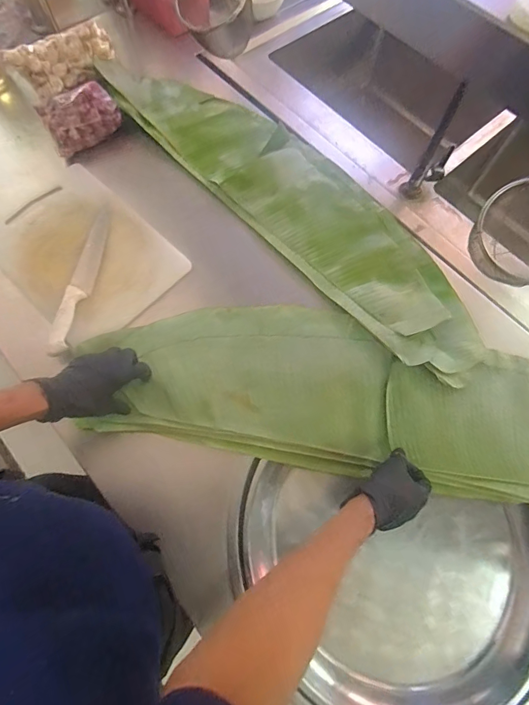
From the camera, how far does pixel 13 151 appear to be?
79.6 cm

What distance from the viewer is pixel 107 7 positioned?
3.079 feet

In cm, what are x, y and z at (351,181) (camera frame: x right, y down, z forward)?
(17.8, -35.0, 78.5)

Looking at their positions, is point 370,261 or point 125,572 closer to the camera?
point 125,572

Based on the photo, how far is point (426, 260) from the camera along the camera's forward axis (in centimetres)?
73.2

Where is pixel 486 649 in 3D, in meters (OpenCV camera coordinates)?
(0.301, 0.399, 0.575)

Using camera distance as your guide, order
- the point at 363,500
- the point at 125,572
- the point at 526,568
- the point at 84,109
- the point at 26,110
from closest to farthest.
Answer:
the point at 125,572 < the point at 363,500 < the point at 526,568 < the point at 84,109 < the point at 26,110

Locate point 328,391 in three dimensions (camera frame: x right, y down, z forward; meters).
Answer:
(0.104, 0.061, 0.651)

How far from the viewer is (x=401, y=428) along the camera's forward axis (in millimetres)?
643

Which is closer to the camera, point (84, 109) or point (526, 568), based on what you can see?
point (526, 568)

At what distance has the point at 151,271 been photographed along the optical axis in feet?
2.345

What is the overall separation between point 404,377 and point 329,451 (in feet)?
0.562

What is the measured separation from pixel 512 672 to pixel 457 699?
79mm

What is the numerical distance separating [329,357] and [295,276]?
16.4 centimetres

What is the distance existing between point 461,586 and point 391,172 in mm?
758

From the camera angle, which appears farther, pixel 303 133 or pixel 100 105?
pixel 303 133

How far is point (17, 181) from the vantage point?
0.778 meters

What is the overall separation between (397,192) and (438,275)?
0.225 meters

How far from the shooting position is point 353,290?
2.327ft

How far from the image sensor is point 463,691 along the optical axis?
55.4 centimetres

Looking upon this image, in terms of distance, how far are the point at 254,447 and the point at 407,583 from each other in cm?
29.8

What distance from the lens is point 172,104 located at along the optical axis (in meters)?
0.806

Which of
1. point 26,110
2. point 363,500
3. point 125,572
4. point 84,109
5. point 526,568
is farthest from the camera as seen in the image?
point 26,110
